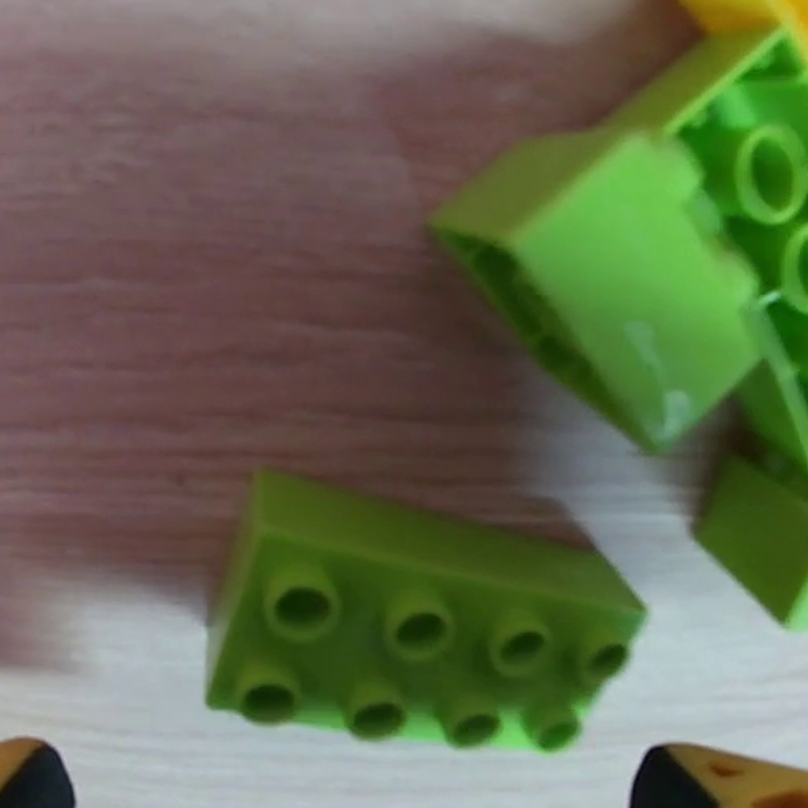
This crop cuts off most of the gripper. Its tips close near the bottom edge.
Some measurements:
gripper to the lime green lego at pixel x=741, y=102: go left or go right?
right

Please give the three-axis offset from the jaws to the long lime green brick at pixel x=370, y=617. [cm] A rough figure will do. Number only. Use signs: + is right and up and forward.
(+0, +3, +1)

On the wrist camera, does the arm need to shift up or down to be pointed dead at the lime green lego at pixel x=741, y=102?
up

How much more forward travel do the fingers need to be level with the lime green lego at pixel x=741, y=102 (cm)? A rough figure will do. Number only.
3

